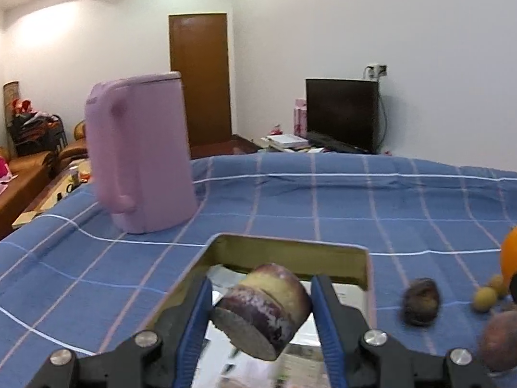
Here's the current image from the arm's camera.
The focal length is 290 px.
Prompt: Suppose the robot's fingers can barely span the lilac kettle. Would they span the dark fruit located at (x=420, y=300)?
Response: yes

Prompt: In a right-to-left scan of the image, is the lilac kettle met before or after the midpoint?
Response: after

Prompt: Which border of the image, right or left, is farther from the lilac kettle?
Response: right

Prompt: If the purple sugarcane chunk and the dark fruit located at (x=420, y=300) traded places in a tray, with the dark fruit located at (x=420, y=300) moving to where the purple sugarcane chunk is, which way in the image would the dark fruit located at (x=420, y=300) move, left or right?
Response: left

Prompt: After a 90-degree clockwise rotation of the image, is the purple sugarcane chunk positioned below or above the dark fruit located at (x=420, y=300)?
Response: above

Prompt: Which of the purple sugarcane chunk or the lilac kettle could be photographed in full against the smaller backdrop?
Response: the purple sugarcane chunk

